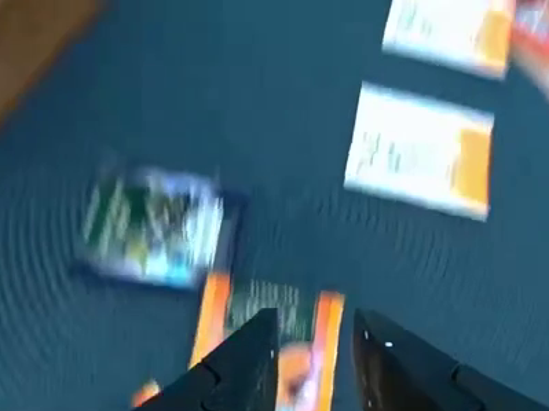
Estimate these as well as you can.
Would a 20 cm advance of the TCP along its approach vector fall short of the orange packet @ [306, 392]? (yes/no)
No.
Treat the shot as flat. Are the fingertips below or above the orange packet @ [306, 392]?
Above.
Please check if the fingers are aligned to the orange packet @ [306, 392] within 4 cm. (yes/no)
No.
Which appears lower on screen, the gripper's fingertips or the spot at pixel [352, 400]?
The spot at pixel [352, 400].
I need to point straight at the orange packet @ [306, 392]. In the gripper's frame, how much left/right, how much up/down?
Right by 0.3 cm; down by 7.5 cm.
